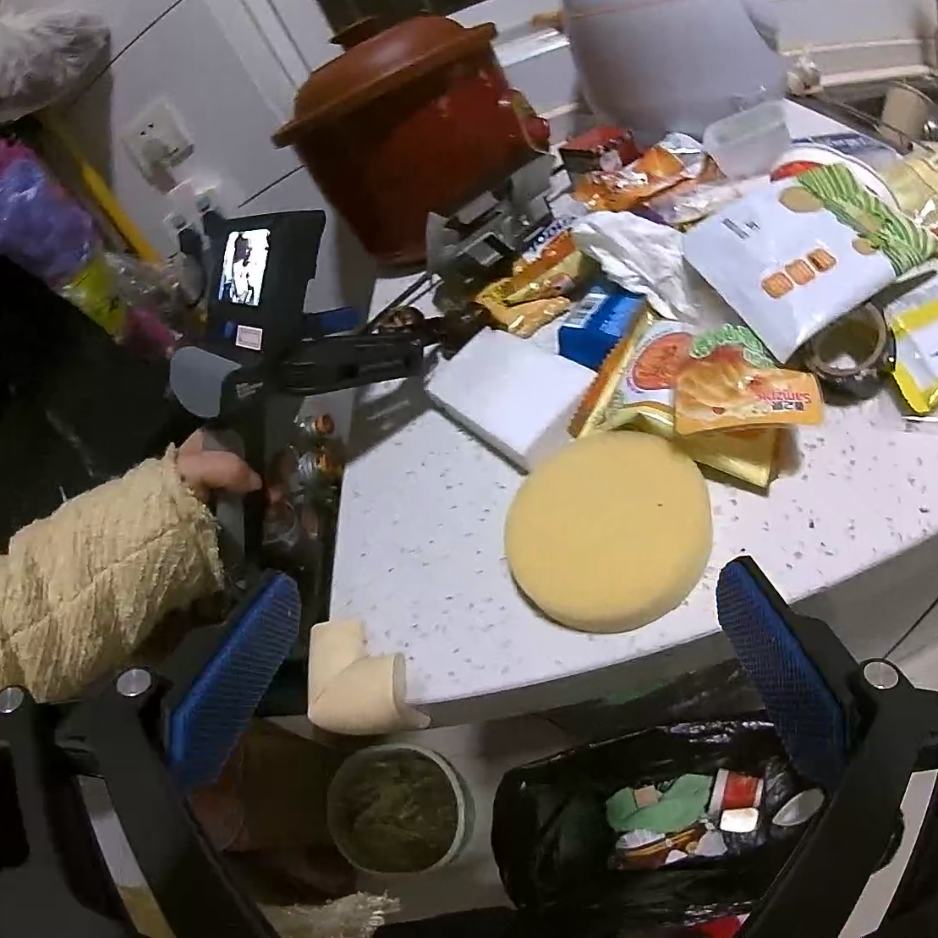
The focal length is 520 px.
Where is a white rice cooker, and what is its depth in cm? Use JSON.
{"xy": [663, 41], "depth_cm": 32.7}
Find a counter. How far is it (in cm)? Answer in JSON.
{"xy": [436, 506], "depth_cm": 27.5}
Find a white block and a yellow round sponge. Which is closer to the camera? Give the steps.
White block: pixel (503, 393), depth ≈ 28.0 cm
Yellow round sponge: pixel (608, 529), depth ≈ 20.3 cm
Depths: 20.3 < 28.0
Answer: yellow round sponge
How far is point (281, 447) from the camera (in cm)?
29.5
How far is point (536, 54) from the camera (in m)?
0.497
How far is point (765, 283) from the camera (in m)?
0.219
